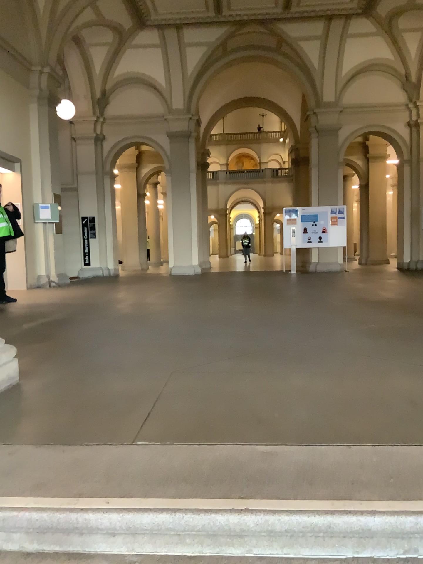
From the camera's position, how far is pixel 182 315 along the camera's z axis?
4.82 m

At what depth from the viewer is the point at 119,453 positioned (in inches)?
64.3

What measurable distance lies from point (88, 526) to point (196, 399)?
3.11 feet

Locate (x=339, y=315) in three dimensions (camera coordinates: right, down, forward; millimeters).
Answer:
(1250, 381, 4562)

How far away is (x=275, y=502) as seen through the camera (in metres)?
1.32

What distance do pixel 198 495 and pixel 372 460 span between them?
1.98 feet

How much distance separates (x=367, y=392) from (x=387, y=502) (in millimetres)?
982

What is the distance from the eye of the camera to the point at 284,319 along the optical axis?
173 inches

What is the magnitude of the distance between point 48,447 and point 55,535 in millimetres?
389

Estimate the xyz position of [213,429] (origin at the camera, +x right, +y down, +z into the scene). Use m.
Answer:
(0.01, 0.60, 1.84)

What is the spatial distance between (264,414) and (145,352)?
142 centimetres

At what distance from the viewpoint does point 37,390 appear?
7.93 ft

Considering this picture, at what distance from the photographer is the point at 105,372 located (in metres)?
2.75

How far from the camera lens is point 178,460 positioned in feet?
5.18

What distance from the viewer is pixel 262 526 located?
1.30 metres

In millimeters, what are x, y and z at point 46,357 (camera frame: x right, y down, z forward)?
(-1105, 545, 3158)

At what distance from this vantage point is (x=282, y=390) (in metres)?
2.35
